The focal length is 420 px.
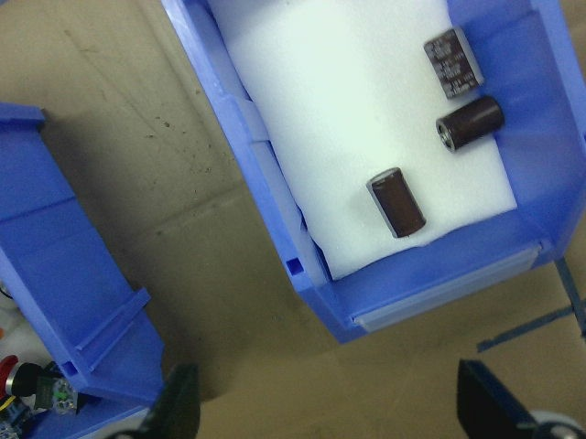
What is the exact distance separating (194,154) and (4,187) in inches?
5.82

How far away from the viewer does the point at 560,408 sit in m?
0.426

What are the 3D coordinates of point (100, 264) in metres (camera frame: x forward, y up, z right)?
(0.377, -0.041, -0.175)

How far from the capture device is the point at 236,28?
0.343m

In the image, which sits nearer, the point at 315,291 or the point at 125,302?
the point at 315,291

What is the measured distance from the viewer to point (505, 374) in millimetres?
419

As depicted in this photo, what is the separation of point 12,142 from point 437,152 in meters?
0.349

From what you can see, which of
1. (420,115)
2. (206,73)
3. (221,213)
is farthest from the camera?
(221,213)

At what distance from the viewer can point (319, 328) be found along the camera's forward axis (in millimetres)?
415

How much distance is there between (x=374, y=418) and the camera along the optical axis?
43.4cm

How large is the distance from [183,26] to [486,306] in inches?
13.98

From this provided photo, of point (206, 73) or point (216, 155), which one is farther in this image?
point (216, 155)

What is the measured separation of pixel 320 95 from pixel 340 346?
0.785 ft

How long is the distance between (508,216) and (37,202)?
15.24 inches

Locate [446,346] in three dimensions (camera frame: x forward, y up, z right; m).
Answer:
(0.415, -0.125, 0.147)

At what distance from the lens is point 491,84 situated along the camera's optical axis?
1.073 feet

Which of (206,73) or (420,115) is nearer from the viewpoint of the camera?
(206,73)

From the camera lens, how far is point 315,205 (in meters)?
0.369

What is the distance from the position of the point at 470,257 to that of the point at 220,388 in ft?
0.905

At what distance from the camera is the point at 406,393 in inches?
16.80

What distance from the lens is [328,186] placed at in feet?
1.202

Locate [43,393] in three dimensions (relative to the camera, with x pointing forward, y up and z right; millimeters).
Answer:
(376, -156, -226)

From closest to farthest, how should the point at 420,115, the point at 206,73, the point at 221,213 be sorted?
the point at 206,73
the point at 420,115
the point at 221,213
